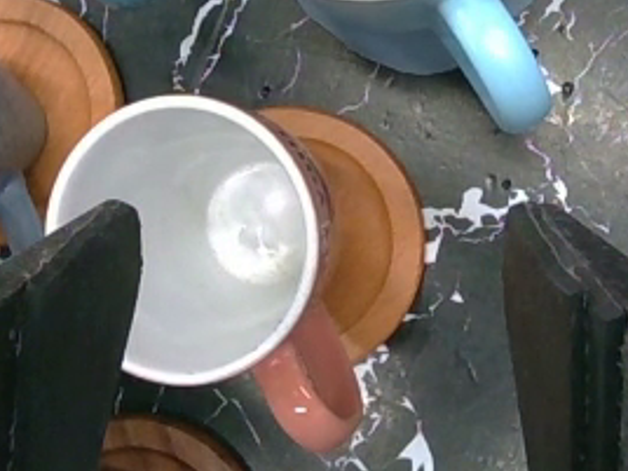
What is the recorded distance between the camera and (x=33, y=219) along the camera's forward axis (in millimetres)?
297

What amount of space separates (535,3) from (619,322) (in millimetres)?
223

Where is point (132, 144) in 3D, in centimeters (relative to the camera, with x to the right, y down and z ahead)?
(-4.7, -2.4, 24.2)

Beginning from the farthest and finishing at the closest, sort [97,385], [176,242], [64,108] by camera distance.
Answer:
1. [64,108]
2. [176,242]
3. [97,385]

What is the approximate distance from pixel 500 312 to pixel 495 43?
12.4 centimetres

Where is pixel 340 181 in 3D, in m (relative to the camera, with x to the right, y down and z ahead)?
(0.009, -0.018, 0.304)

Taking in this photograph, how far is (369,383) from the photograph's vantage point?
1.029 feet

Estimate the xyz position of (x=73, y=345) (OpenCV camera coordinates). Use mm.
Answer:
(-29, 13, 117)

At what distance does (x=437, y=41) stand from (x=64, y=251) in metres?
0.202

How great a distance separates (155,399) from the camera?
33.0 cm

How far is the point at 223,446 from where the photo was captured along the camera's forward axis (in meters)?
0.327

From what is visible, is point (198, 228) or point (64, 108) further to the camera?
point (64, 108)

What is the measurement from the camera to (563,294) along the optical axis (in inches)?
4.24

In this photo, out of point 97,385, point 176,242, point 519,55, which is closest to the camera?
point 97,385

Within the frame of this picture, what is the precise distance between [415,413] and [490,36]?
0.493ft

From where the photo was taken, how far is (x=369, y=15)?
0.220 meters

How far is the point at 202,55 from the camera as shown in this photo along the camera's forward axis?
318 millimetres

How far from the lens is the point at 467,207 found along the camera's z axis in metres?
0.303

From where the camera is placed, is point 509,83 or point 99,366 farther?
point 509,83

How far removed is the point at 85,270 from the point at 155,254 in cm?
15.6

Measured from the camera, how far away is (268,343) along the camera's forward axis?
0.725 feet

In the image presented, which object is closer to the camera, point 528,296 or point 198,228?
point 528,296

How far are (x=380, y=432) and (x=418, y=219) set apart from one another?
0.072 m
